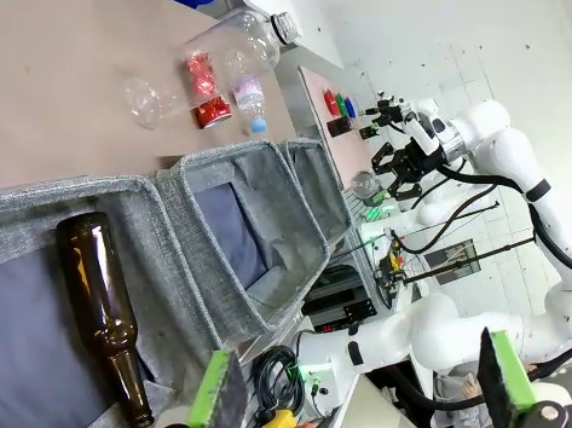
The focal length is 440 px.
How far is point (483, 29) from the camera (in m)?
2.975
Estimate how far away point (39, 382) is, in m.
0.273
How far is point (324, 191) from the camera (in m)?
1.032
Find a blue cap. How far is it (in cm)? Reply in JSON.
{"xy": [259, 125], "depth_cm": 81.8}
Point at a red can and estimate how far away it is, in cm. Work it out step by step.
Position in the image: (207, 120)
Edge pixels: (196, 119), (228, 103)
Size in the image = √((228 − 196)² + (119 − 103)²) = 36 px
Actual size ≈ 5.7 cm
Distance from the camera = focal length × actual size / size in the image = 440 × 5.7 / 36 = 69.7 cm
